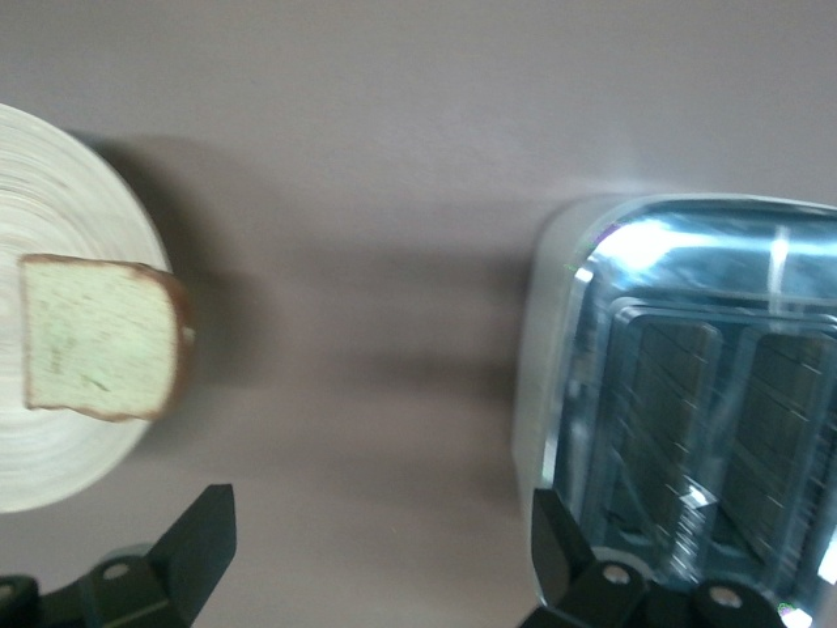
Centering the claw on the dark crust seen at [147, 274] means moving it 19.2 cm left and 6.6 cm up.
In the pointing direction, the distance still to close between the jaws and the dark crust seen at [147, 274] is 22.3 cm.
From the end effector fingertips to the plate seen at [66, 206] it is 41.8 cm.
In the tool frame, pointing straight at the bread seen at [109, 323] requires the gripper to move up.
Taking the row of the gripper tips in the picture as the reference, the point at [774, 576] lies below it.
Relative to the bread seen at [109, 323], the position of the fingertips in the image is lower.
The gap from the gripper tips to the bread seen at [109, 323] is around 32.0 cm.
